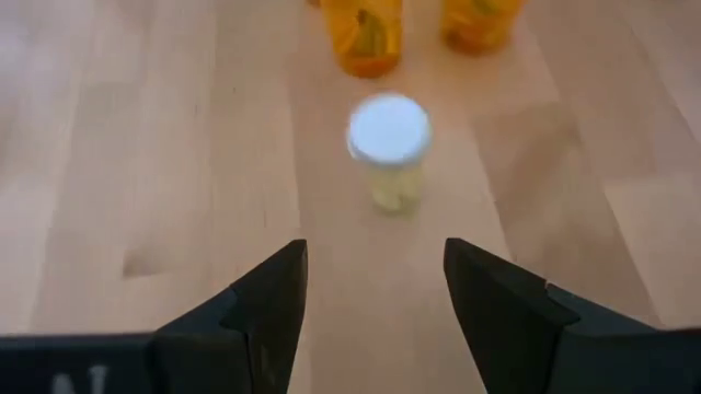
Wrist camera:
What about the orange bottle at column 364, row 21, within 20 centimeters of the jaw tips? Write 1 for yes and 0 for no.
1
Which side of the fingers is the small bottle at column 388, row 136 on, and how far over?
Right 0.1 centimeters.
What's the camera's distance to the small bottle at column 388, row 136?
11.4 centimeters.
